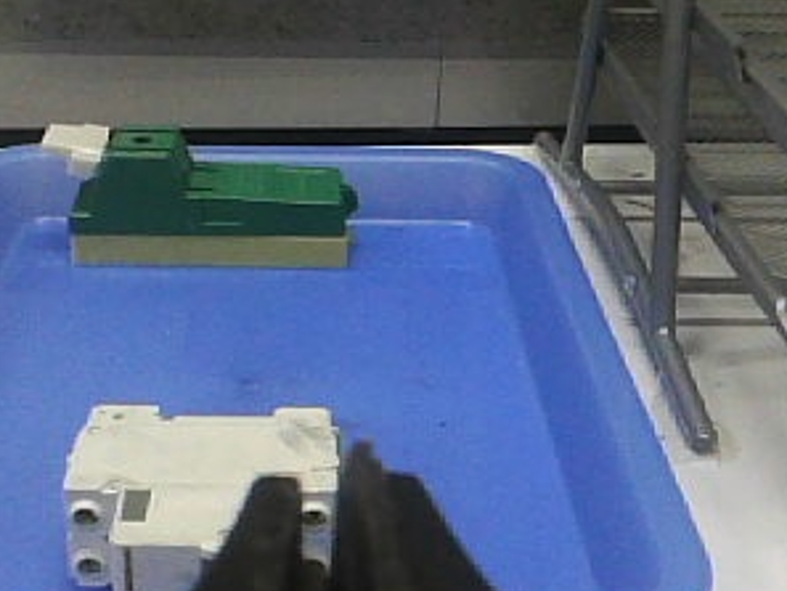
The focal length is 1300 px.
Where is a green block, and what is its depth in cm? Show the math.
Position in the image: (155, 205)
Edge pixels: (78, 195), (356, 199)
Size in the image = √((356 - 78)² + (199 - 195)²) = 278 px
Physical size ≈ 11.8 cm
Depth = focal length × physical size / size in the image = 1300 × 11.8 / 278 = 55.2 cm
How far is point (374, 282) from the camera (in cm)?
54.5
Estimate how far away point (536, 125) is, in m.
0.701
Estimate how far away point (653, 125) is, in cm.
52.4
